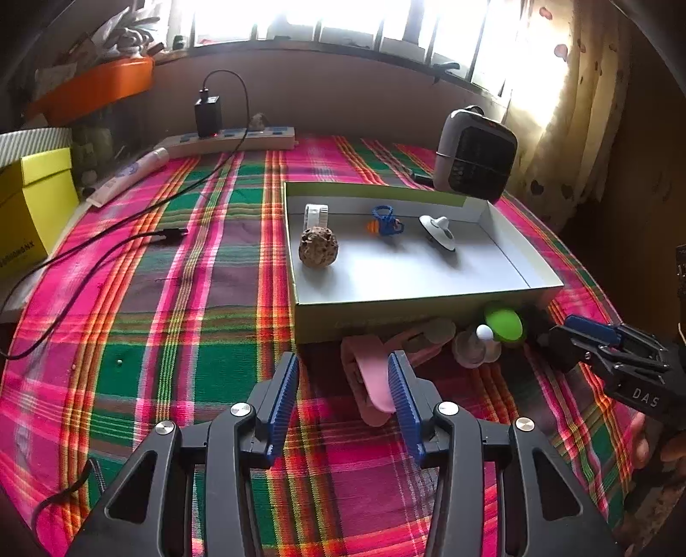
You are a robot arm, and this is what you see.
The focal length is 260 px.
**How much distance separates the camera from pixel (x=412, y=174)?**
37.9cm

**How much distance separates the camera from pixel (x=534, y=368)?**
16.3cm

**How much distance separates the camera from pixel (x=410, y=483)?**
10.5cm

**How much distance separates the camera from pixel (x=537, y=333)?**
16.7cm

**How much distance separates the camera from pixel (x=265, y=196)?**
26.6cm

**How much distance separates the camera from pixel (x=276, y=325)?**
15.9cm

